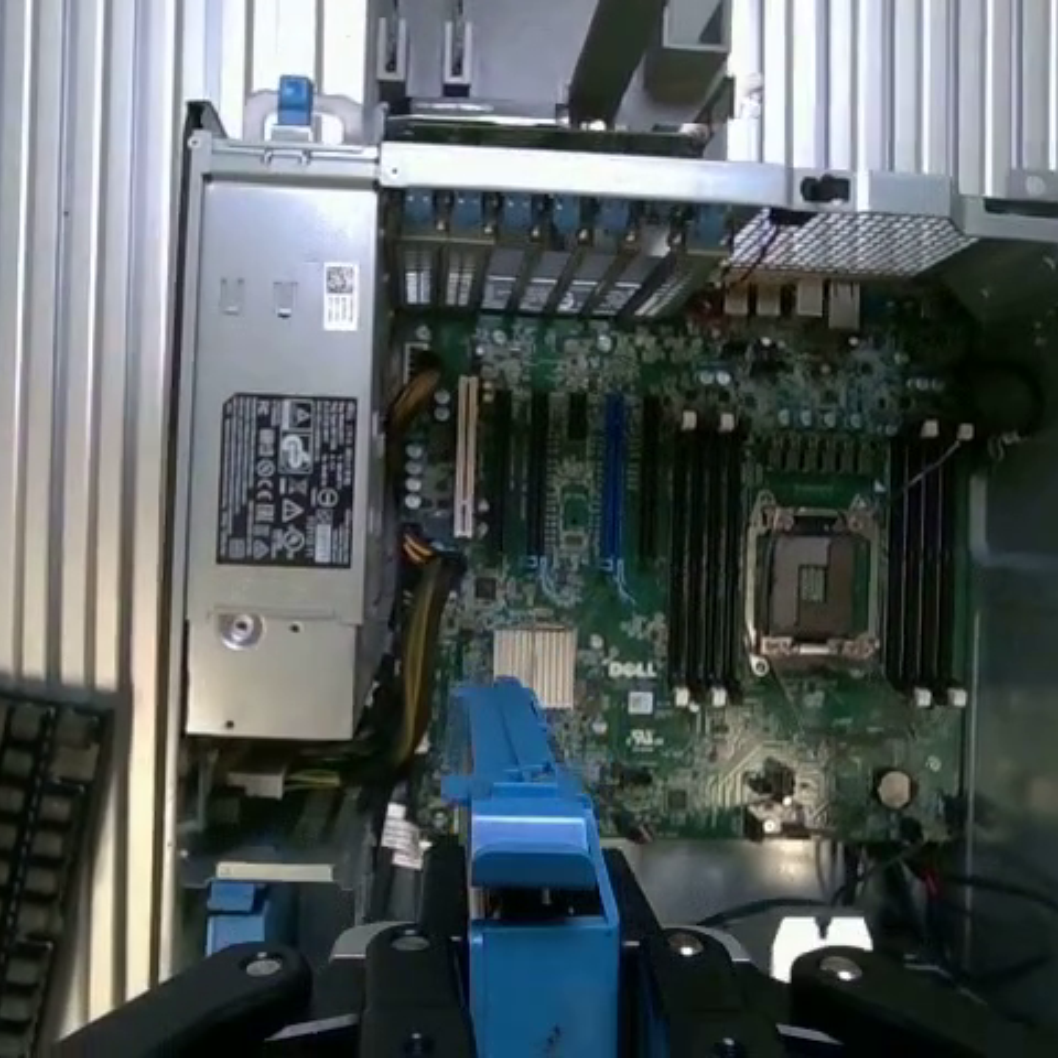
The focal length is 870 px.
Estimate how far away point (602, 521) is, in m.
0.476
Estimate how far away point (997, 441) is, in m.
0.471
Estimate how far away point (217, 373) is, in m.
0.325
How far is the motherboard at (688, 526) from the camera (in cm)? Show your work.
Physical size ≈ 28.9 cm
Edges: (686, 319), (693, 837)
Size in the image = √((693 − 686)² + (837 − 319)²) = 518 px
Depth = focal length × physical size / size in the image = 870 × 28.9 / 518 = 48.5 cm
